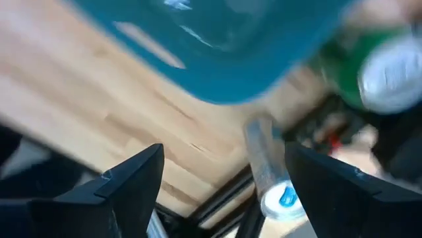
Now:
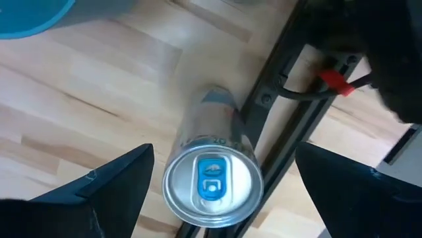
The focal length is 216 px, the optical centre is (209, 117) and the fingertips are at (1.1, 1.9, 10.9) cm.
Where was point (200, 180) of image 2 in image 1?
[285, 198]
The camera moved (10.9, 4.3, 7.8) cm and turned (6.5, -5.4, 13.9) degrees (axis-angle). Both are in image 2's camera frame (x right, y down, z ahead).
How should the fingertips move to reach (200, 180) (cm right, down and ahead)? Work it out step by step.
In image 1: (285, 198)
Lens distortion: small
With the camera's turn undone = (285, 198) rotated by (-6.5, 5.4, -13.9) degrees = (335, 206)
Shift in x = 335 - 200 = 135 px
Pixels from centre = 335 - 209 = 126 px
Depth = (focal length * move right - pixels from centre * move ahead) / shift = (216 * 10.9 - 126 * 7.8) / 135 = (2354.4 - 982.8) / 135 = 1371.6 / 135 = 10.2 cm
Right of the camera = (x - centre x) * depth / focal length = (200 - 209) * 10.2 / 216 = -0.4 cm
Down from the camera = (y - centre y) * depth / focal length = (180 - 117) * 10.2 / 216 = 3.0 cm
Offset = (right, down, depth) - fingertips = (-0.4, 3.0, 10.2) - (1.1, 1.9, 10.9) = (-1.5, 1.1, -0.7) cm
Between the fingers? yes
